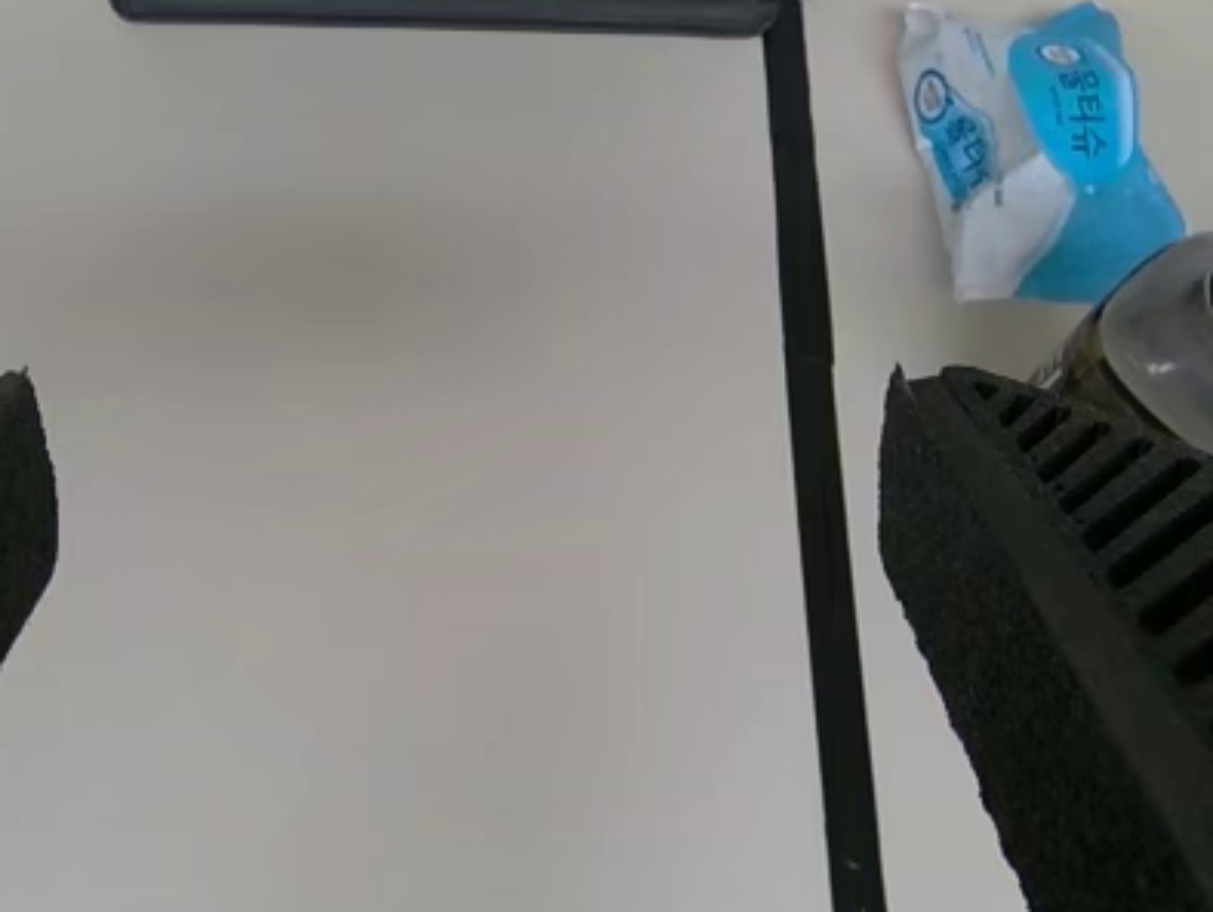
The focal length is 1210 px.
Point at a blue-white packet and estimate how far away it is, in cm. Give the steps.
Pixel: (1054, 204)
Opposite edges: (931, 173), (1136, 120)
Apparent size = sqrt((1136 - 931)^2 + (173 - 120)^2) = 212 px
Actual size ≈ 7.9 cm
Depth = focal length * actual size / apparent size = 1210 * 7.9 / 212 = 45.1 cm
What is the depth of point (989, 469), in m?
0.096
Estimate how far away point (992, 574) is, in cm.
8.9
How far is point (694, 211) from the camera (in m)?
0.498
